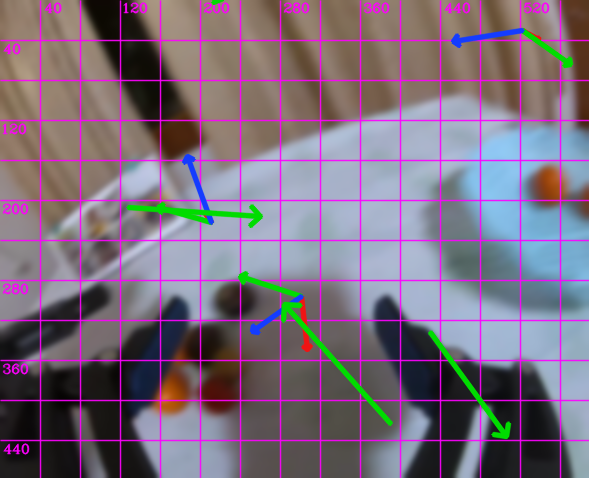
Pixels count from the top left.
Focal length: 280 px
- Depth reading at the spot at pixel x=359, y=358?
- 17.4 cm
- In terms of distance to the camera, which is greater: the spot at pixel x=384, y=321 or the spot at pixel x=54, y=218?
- the spot at pixel x=54, y=218
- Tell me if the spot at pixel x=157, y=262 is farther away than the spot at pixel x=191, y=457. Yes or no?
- yes
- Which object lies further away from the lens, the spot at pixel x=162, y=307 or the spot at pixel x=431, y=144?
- the spot at pixel x=431, y=144
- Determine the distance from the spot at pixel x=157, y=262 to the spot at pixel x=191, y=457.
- 31.8 cm
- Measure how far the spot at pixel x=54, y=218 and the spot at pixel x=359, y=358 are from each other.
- 112.9 cm
